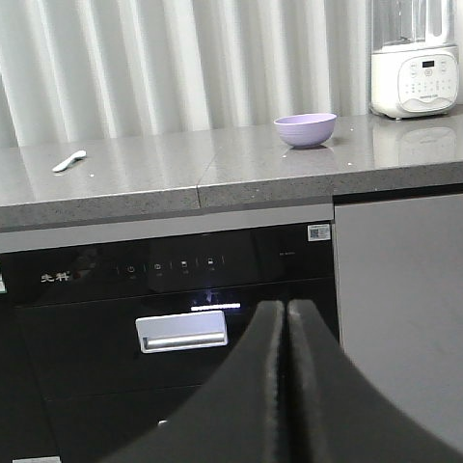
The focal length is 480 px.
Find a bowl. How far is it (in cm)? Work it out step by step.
Pixel: (301, 130)
Endpoints: (278, 132), (332, 128)
Span in the image = √((332 - 278)² + (132 - 128)²) = 54 px
Physical span ≈ 11.5 cm
Distance = focal length × physical span / span in the image = 480 × 11.5 / 54 = 102.2 cm
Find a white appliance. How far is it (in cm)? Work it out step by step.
Pixel: (415, 57)
Endpoints: (371, 59), (457, 59)
Span in the image = 457 - 371 = 86 px
Physical span ≈ 21.3 cm
Distance = focal length × physical span / span in the image = 480 × 21.3 / 86 = 118.9 cm
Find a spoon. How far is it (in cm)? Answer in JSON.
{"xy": [78, 154], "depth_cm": 114.8}
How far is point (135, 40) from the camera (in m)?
1.349
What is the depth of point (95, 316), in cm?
90.5
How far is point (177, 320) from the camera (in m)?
0.913
